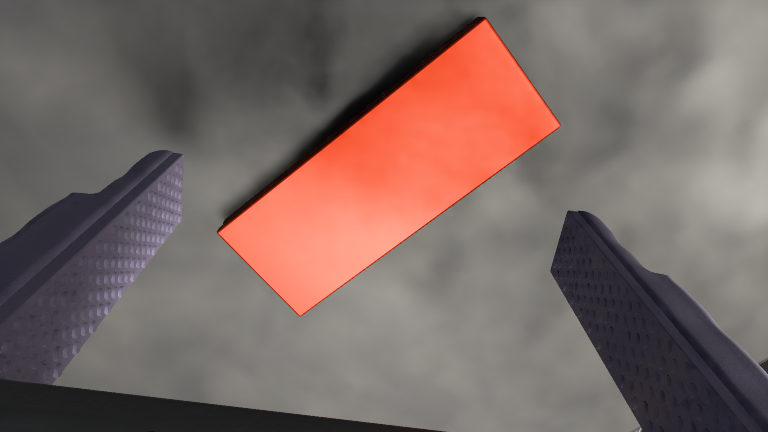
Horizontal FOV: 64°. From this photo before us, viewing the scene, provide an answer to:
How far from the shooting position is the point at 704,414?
0.12 metres

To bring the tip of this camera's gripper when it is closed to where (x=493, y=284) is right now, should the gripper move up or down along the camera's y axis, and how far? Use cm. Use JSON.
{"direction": "down", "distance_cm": 3.0}

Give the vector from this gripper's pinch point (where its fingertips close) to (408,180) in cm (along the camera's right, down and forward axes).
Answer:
(1.3, -1.3, 2.6)

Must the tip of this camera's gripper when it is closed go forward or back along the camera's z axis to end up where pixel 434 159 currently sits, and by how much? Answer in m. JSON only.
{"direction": "forward", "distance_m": 0.023}

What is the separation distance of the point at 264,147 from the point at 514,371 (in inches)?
5.99

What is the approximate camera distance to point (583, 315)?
18.1cm

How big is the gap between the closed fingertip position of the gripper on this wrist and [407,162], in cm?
3.3

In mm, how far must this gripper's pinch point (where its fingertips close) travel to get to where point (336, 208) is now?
33

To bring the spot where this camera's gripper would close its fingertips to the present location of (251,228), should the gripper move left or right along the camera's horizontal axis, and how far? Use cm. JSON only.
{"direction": "left", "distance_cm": 4.9}

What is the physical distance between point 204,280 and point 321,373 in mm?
69

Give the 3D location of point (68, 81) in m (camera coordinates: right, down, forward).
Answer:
(-0.119, -0.051, 0.231)

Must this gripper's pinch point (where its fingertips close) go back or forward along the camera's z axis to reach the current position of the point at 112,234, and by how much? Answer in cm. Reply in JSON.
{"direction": "back", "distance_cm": 6.3}

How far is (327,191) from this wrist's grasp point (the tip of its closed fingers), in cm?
3.4

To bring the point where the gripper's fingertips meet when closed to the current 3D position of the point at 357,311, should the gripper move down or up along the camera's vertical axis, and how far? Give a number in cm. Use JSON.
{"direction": "down", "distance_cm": 4.3}

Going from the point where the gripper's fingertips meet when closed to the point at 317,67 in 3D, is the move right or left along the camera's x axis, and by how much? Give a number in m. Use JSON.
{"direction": "left", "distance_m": 0.022}

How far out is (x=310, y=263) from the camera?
0.807 ft

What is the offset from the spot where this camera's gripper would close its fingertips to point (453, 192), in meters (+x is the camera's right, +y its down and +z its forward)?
(0.030, -0.009, 0.028)

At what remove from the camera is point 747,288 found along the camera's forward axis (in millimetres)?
269

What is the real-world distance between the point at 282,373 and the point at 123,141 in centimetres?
12.3

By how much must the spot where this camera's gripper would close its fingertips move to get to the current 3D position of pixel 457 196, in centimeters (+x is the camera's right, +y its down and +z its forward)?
(3.2, -0.7, 2.9)
